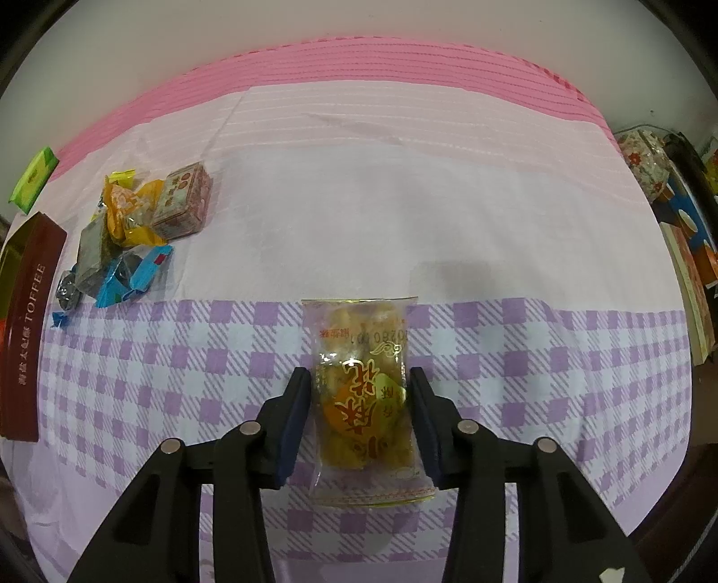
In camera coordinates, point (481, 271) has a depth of 0.137 m.
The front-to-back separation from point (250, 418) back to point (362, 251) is 0.027 m.
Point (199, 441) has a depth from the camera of 0.111 m.
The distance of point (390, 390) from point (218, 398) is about 0.083 m.
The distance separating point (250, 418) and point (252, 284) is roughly 0.067 m.
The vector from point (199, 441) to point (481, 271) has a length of 0.171 m.
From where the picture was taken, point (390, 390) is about 0.103 m away.
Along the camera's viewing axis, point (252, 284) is 0.137 m out.
